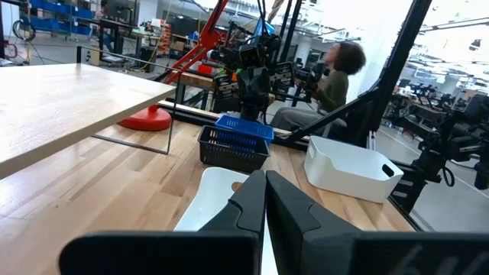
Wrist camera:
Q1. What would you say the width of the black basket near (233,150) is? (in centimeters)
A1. approximately 14.7 centimeters

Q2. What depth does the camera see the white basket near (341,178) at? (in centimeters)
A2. approximately 54.5 centimeters

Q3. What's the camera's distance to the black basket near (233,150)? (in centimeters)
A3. approximately 53.2 centimeters

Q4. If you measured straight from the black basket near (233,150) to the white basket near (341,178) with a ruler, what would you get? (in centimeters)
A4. approximately 24.7 centimeters

